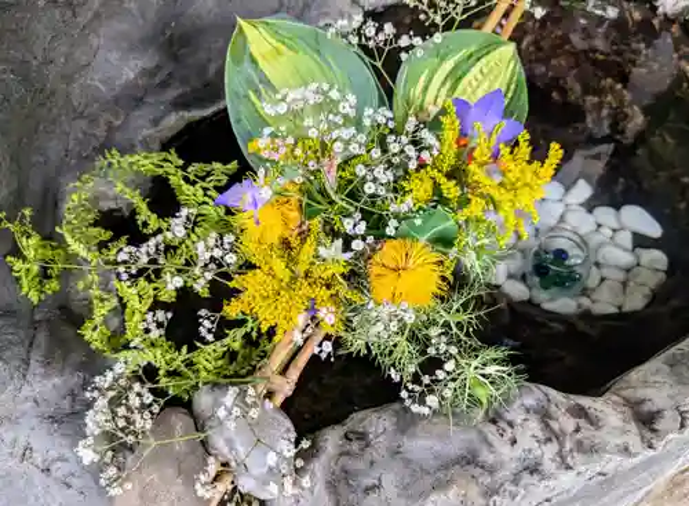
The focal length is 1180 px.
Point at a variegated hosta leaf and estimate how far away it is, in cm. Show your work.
Position in the image: (287, 69)
Endpoints: (225, 79), (372, 72)
Size in pixels = √((372 − 225)² + (79 − 72)²) = 147 px
True size ≈ 14.5 cm
Depth = focal length × true size ÷ size in pixels = 1180 × 14.5 ÷ 147 = 116.4 cm
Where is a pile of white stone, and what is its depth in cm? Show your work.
Position in the image: (605, 253)
Endpoints: (510, 251), (667, 259)
Size in pixels = √((667 − 510)² + (259 − 251)²) = 157 px
True size ≈ 18.3 cm
Depth = focal length × true size ÷ size in pixels = 1180 × 18.3 ÷ 157 = 137.5 cm
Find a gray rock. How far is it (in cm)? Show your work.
Position in the image: (247, 437)
Endpoints: (208, 385), (281, 487)
Size in pixels = √((281 − 208)² + (487 − 385)²) = 125 px
True size ≈ 11.6 cm
Depth = focal length × true size ÷ size in pixels = 1180 × 11.6 ÷ 125 = 109.5 cm
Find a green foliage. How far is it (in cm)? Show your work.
Position in the image: (436, 353)
Endpoints: (352, 319), (516, 386)
Size in pixels = √((516 − 352)² + (386 − 319)²) = 177 px
True size ≈ 17.4 cm
Depth = focal length × true size ÷ size in pixels = 1180 × 17.4 ÷ 177 = 116.0 cm
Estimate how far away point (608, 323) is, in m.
1.336
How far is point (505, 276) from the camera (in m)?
1.357
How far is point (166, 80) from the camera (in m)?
1.192
